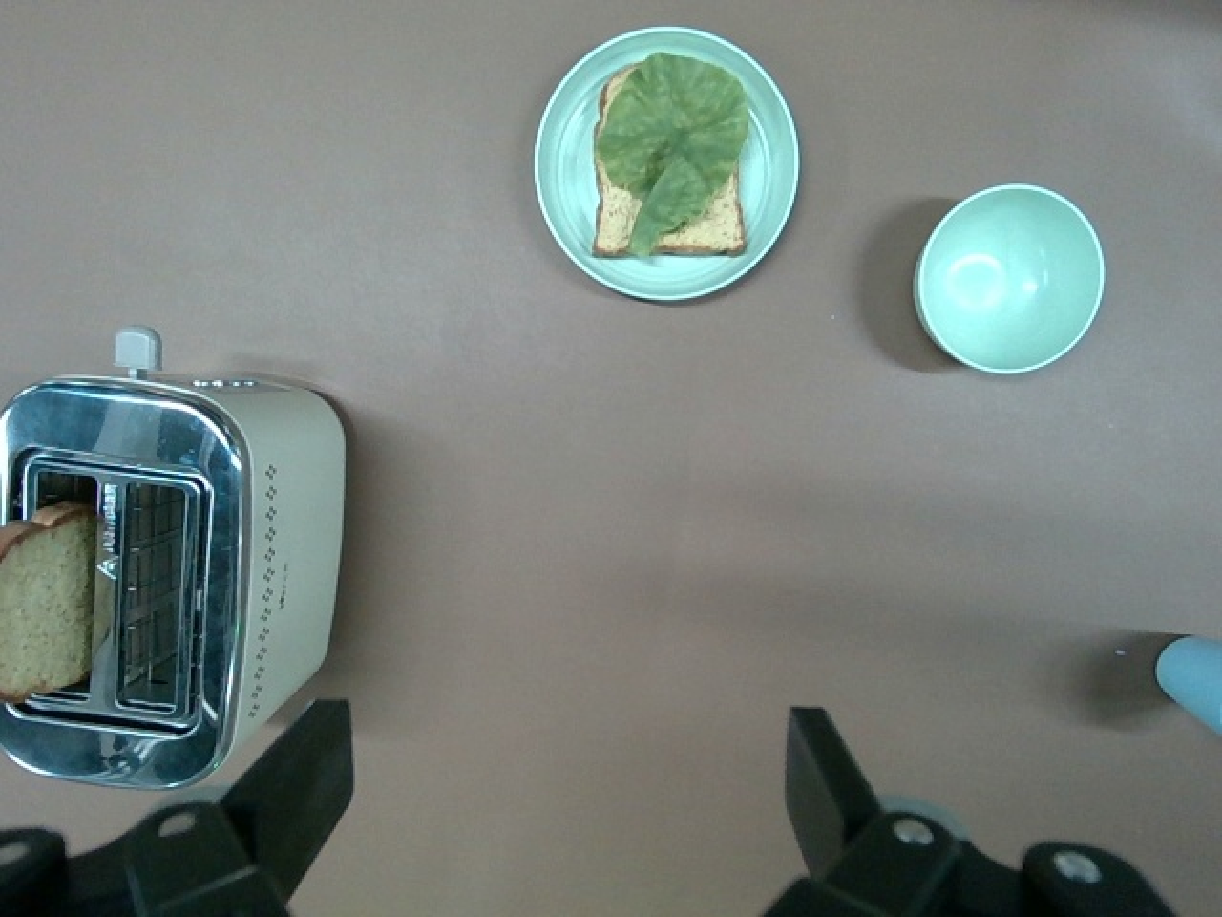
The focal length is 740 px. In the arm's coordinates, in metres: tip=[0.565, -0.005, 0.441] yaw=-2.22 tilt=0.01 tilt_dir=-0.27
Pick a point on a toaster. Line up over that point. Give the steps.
Toaster: at (210, 476)
Where the gripper would land: (607, 499)
Error right in the picture ≈ -0.227 m
Error up in the picture ≈ 0.038 m
Picture right, in the arm's axes = (cos(yaw), sin(yaw)) = (cos(-2.22), sin(-2.22)) = (-0.605, -0.797)
Picture up, in the arm's axes = (-sin(yaw), cos(yaw)) = (0.797, -0.605)
Move = error right × picture right + error up × picture up = -0.227 × (-0.605, -0.797) + 0.038 × (0.797, -0.605) = (0.168, 0.158) m
Goal = tip + move = (0.565, -0.005) + (0.168, 0.158) = (0.733, 0.153) m
Length of the move = √(0.168² + 0.158²) = 0.231 m
Already lined up (within 0.02 m)? 0.231 ≥ 0.02, so no
